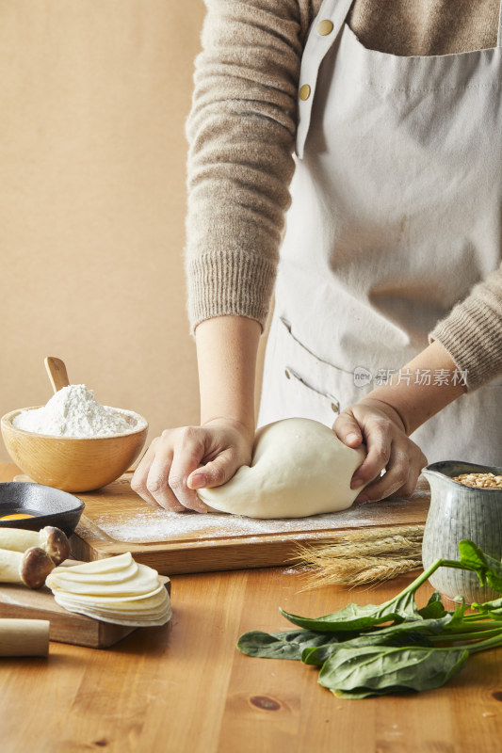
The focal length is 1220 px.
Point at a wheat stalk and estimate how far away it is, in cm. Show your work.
Pixel: (363, 556)
Opposite edges: (300, 567), (421, 546)
Apparent span = √((421 - 300)² + (567 - 546)²) = 123 px
Real span ≈ 11.6 cm
Depth = focal length · real span / apparent span = 1220 · 11.6 / 123 = 115.1 cm
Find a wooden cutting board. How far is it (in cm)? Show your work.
Pixel: (216, 530)
Opposite edges: (72, 538), (425, 519)
Apparent span = √((425 - 72)² + (538 - 519)²) = 354 px
Real span ≈ 35.5 cm
Depth = focal length · real span / apparent span = 1220 · 35.5 / 354 = 122.3 cm
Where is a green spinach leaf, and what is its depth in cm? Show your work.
Pixel: (389, 668)
Opposite edges: (319, 674), (464, 663)
Apparent span = √((464 - 319)² + (674 - 663)²) = 145 px
Real span ≈ 11.2 cm
Depth = focal length · real span / apparent span = 1220 · 11.2 / 145 = 94.2 cm
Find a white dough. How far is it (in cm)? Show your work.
Pixel: (291, 474)
Opposite edges: (202, 501), (364, 452)
Apparent span = √((364 - 202)² + (501 - 452)²) = 169 px
Real span ≈ 17.8 cm
Depth = focal length · real span / apparent span = 1220 · 17.8 / 169 = 128.5 cm
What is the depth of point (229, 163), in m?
1.43
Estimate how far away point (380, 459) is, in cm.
130.2
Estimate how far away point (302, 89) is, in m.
1.46
